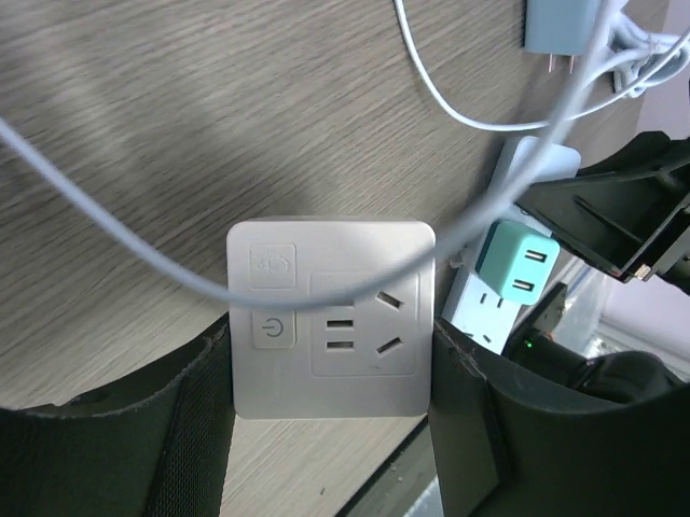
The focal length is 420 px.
Q1. From where the camera is, is the blue adapter at column 571, row 27 the more distant one compared to the white cube plug at column 345, row 312?
A. Yes
B. No
A1. A. Yes

Q2. Is the teal plug at column 518, row 263 less than 30 cm away from where the picture was taken?
A. Yes
B. No
A2. A. Yes

Q3. what depth is the spot at pixel column 18, row 183 at
A. 21.8 cm
B. 11.5 cm
A3. B. 11.5 cm

Q4. Depth estimate for the spot at pixel column 566, row 321, please.
A. 57.4 cm
B. 88.0 cm
A4. A. 57.4 cm

Q5. Estimate the distance from the camera to the spot at pixel column 233, row 93.
A. 38.5 cm
B. 14.6 cm
C. 9.0 cm
D. 23.7 cm
A5. B. 14.6 cm

Q6. Which is the far one, the spot at pixel column 582, row 366 or the spot at pixel column 112, row 98?
A. the spot at pixel column 112, row 98
B. the spot at pixel column 582, row 366
A6. B. the spot at pixel column 582, row 366

